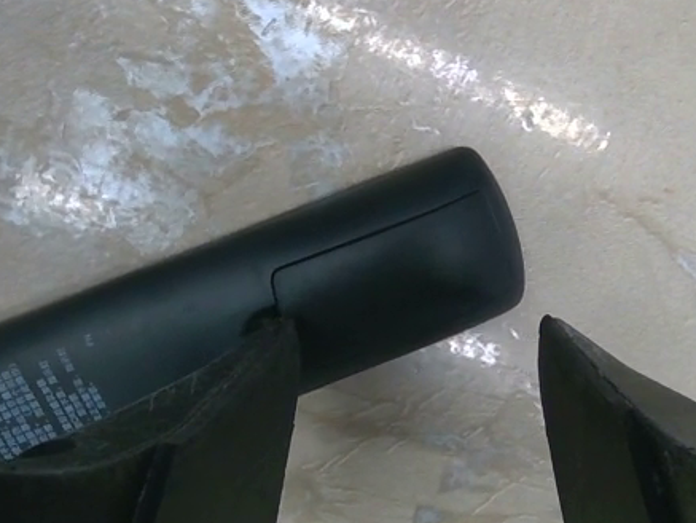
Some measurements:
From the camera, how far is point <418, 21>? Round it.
16 centimeters.
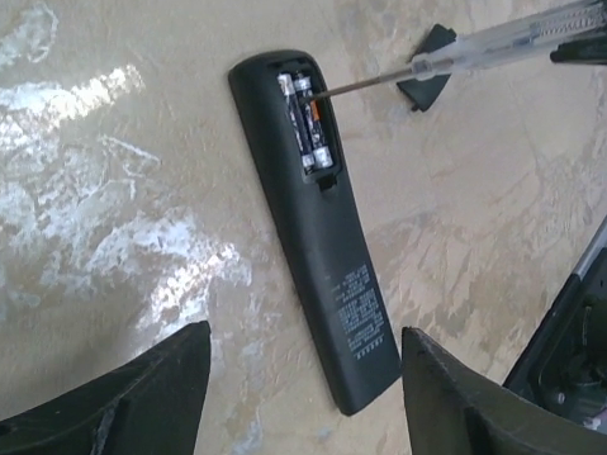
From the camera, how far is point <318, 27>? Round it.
27 centimeters.
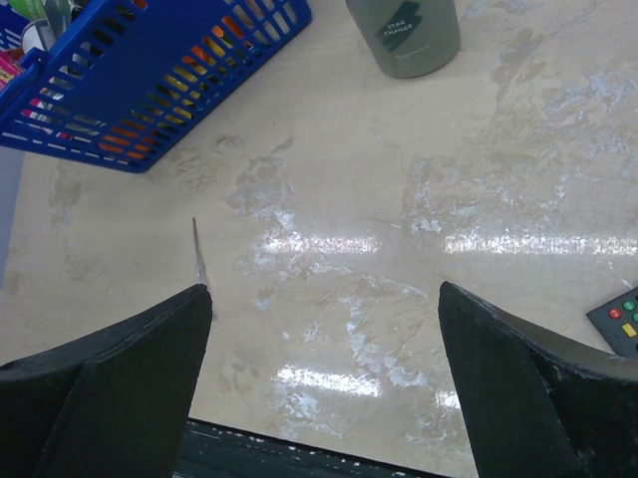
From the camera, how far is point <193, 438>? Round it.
45 centimeters.
